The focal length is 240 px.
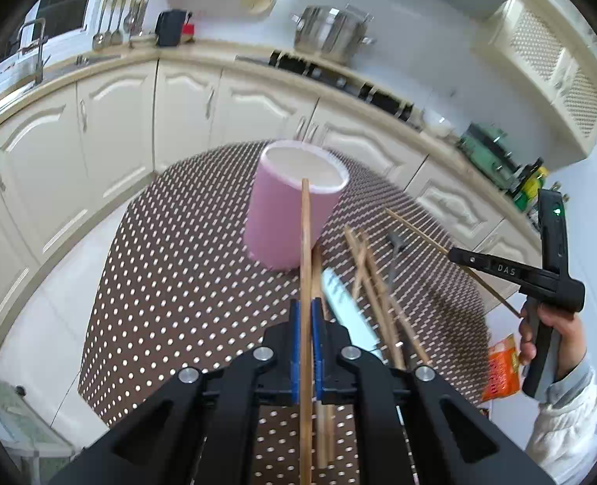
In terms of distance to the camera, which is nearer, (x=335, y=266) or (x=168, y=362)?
(x=168, y=362)

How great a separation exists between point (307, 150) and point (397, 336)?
227mm

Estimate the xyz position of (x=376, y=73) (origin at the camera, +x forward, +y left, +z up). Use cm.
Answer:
(98.4, -40.7, 89.6)

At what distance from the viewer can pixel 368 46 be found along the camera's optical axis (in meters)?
0.90

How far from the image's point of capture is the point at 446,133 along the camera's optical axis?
753 mm

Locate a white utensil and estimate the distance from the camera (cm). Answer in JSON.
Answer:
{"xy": [344, 301], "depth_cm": 24.3}

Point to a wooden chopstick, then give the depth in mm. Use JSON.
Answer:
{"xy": [306, 238], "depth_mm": 138}

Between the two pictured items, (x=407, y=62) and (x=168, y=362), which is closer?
(x=168, y=362)

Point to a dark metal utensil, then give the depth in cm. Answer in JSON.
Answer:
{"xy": [394, 242], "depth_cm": 34.5}

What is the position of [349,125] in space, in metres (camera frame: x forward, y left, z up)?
(0.719, -0.167, 0.391)

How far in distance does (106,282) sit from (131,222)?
8.0 centimetres

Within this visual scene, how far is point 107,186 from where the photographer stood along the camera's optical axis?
2.924ft

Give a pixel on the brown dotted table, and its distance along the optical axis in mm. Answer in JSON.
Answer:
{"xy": [164, 266], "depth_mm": 214}

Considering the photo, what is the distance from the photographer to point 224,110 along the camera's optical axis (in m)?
0.83

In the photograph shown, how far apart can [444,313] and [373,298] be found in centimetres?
13.0

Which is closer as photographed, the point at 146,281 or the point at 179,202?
the point at 146,281

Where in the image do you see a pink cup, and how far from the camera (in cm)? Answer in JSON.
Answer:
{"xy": [289, 203], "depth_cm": 19.4}

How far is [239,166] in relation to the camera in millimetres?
361

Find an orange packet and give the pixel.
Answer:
[501, 367]

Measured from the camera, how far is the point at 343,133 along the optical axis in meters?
0.75

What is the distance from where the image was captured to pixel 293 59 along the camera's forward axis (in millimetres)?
776

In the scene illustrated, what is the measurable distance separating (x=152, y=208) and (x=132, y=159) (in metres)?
1.08

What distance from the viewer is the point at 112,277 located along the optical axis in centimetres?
18.3
